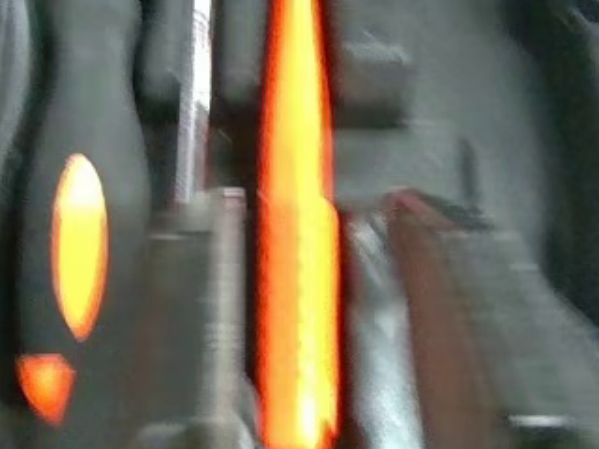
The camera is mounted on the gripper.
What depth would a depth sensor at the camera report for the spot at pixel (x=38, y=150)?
around 13 cm
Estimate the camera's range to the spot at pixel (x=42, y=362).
around 12 cm
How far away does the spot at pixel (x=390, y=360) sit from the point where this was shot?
around 13 cm
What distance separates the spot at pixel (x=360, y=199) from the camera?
around 15 cm
